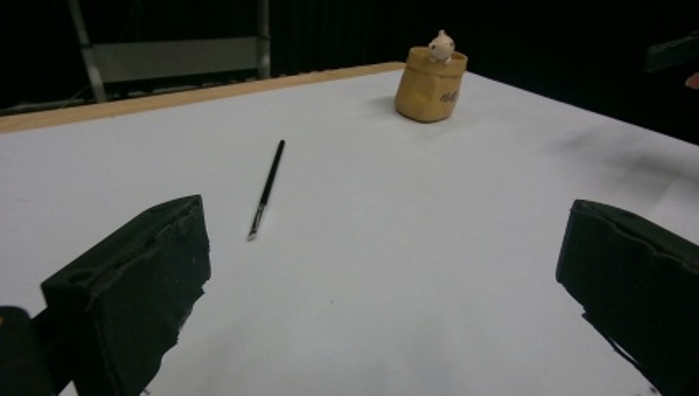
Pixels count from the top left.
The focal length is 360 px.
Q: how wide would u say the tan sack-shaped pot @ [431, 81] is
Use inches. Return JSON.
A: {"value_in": 2.9}
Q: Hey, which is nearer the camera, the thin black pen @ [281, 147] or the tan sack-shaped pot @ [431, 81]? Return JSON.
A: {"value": "thin black pen"}
